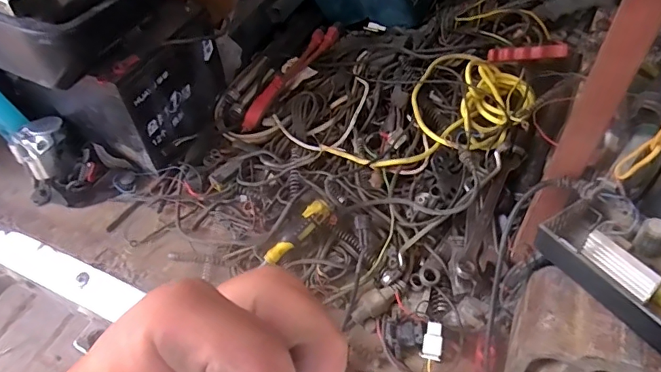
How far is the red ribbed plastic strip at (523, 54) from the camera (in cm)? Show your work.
Opposite edges: (487, 56), (569, 49)
Physical size ≈ 10.7 cm
Size in the image = √((569 − 487)² + (56 − 49)²) = 82 px
Focal length ≈ 470 px
Depth = focal length × physical size / size in the image = 470 × 10.7 / 82 = 61.3 cm
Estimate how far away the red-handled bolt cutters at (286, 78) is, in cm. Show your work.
Opposite edges: (336, 25), (240, 126)
Physical size ≈ 21.5 cm
Size in the image = √((336 − 240)² + (126 − 25)²) = 139 px
Depth = focal length × physical size / size in the image = 470 × 21.5 / 139 = 72.7 cm
